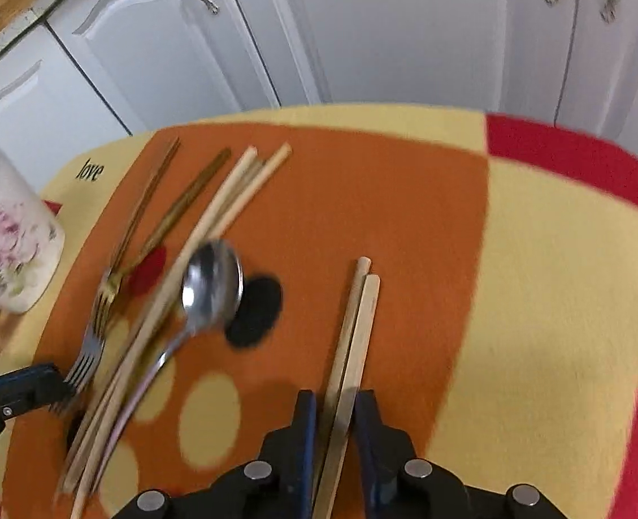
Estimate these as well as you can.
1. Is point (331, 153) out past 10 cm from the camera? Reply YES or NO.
YES
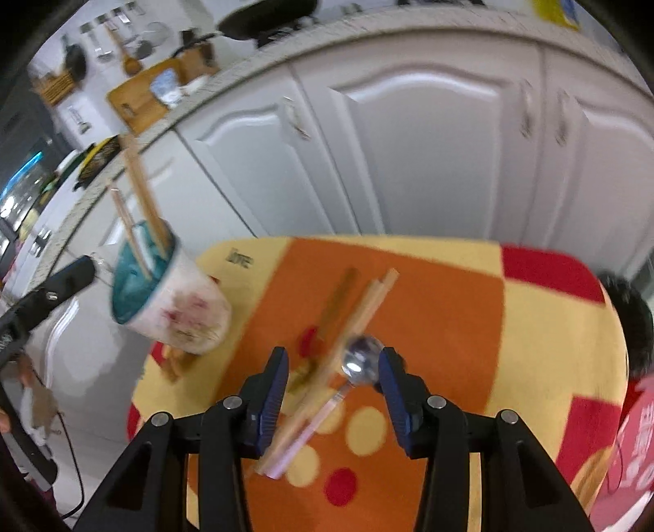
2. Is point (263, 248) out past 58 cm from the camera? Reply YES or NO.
NO
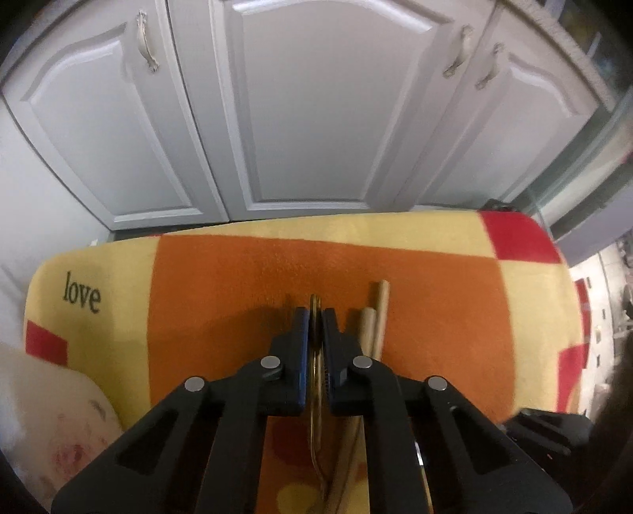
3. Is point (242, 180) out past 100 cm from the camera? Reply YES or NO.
NO
